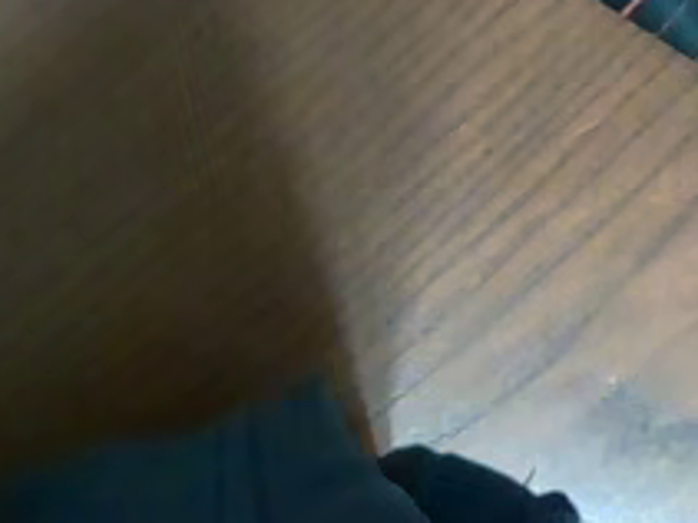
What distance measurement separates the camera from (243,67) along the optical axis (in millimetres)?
258

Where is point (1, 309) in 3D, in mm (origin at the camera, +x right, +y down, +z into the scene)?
(-84, 12, 262)

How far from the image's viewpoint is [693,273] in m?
0.27

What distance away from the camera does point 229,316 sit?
264mm

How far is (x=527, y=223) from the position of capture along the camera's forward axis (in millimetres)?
266

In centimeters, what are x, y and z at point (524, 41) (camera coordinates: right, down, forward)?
(4.2, -5.2, 26.1)

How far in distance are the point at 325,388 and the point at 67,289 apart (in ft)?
0.22

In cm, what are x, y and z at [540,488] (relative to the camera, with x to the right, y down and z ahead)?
(5.0, 5.9, 27.3)

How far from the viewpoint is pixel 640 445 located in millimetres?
274

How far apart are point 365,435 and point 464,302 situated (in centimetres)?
4.2

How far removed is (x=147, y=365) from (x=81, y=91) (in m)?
0.07

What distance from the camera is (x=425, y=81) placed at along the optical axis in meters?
0.26

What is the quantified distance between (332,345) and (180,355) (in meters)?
0.04

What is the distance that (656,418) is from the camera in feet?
0.90

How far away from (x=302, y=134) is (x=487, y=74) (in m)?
0.05

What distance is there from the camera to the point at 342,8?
0.26 meters

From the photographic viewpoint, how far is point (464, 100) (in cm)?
26.1
